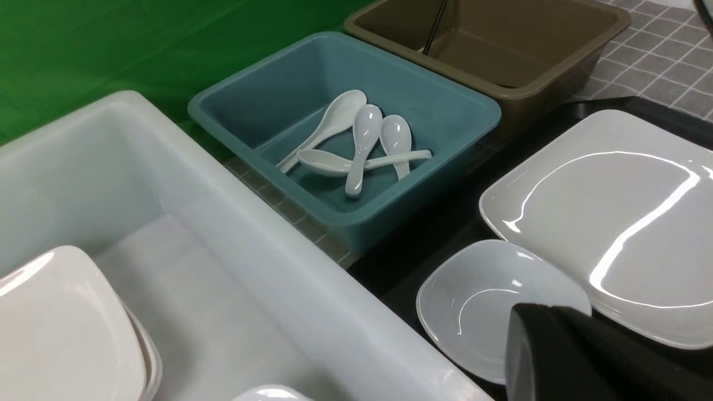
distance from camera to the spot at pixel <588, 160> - 55.0 centimetres
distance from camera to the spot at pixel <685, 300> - 43.0 centimetres
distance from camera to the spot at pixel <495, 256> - 46.2 centimetres
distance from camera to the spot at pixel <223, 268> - 52.6 centimetres
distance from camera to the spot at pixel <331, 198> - 57.5 centimetres
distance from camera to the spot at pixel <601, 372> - 8.9 centimetres
